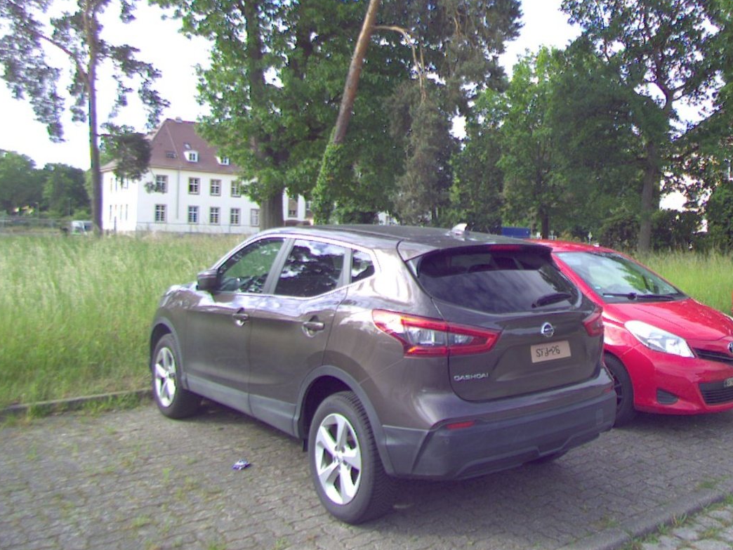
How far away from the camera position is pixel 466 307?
357cm

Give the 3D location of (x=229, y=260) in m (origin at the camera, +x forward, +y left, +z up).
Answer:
(5.43, 1.01, 0.11)

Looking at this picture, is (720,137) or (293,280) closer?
(293,280)

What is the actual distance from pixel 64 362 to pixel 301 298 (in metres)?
3.41

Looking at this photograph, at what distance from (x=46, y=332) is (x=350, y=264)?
438 centimetres

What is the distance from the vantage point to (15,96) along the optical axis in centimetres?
4276

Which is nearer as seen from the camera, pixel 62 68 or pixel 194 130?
pixel 194 130

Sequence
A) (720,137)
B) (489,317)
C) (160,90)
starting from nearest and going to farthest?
(489,317) → (720,137) → (160,90)

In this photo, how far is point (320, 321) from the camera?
4.10 meters

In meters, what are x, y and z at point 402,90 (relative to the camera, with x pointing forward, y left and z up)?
(27.83, -1.48, 7.13)

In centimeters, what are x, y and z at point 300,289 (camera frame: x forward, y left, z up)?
(467, 41, -9)

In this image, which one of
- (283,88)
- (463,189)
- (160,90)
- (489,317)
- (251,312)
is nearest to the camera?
(489,317)

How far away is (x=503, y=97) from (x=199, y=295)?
5287cm

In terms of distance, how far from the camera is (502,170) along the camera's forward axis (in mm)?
56920

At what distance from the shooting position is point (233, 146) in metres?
32.0

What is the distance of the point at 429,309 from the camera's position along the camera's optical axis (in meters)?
3.61

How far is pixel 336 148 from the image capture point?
94.5 feet

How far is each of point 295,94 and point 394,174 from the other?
5.52 metres

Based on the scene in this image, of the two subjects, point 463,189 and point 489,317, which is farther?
point 463,189

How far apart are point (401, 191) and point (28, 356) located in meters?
21.2

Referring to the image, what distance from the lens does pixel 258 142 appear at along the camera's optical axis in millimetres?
30906

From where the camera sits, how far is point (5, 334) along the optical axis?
23.1 ft

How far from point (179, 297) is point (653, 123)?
1113 inches
